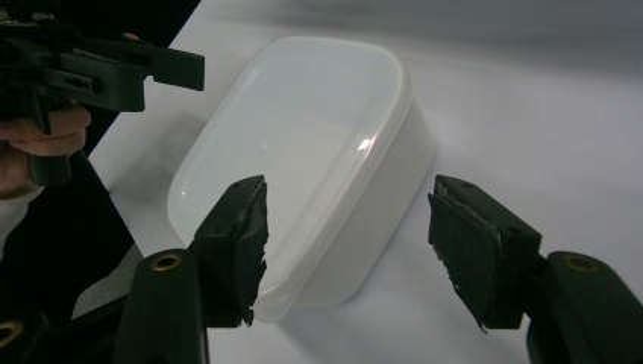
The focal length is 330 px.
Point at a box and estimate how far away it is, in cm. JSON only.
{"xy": [304, 160], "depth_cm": 13.8}
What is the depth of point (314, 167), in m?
0.133
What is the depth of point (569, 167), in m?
0.141
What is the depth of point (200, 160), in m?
0.182
